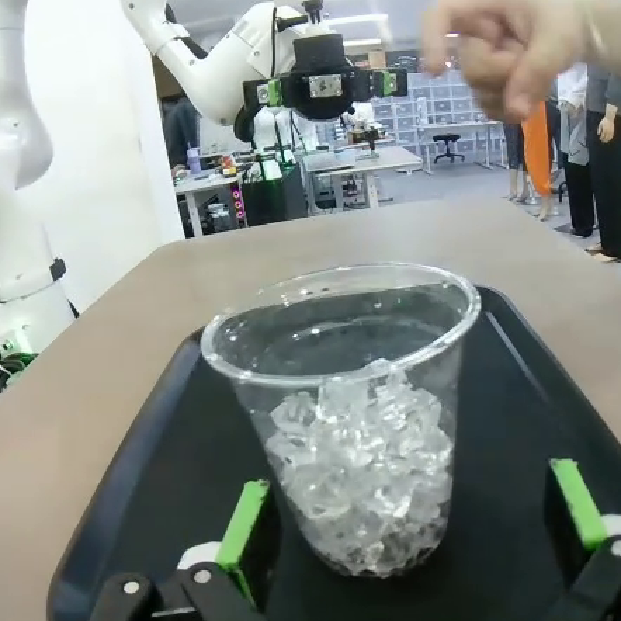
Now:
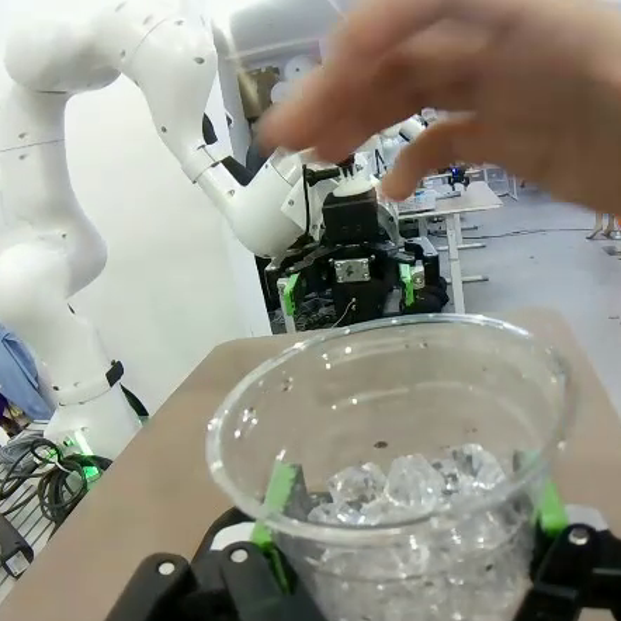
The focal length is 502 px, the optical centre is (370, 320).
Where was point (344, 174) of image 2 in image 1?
[312, 19]
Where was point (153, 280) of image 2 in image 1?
[80, 233]
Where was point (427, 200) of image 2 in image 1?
[347, 158]
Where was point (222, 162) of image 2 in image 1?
[182, 39]
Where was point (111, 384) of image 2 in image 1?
[54, 278]
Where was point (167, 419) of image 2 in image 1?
[117, 295]
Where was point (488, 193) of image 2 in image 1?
[405, 154]
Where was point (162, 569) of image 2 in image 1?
on the gripper
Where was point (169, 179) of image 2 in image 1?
[98, 128]
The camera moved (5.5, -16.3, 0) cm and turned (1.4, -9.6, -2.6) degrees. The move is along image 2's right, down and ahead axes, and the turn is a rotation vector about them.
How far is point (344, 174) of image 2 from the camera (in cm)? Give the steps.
In image 1: (312, 19)
Lens distortion: too large to triangulate
Depth by eye ≈ 47.6 cm
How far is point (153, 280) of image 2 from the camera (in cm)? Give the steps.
In image 1: (80, 233)
Lens distortion: too large to triangulate
Depth by eye ≈ 174.1 cm
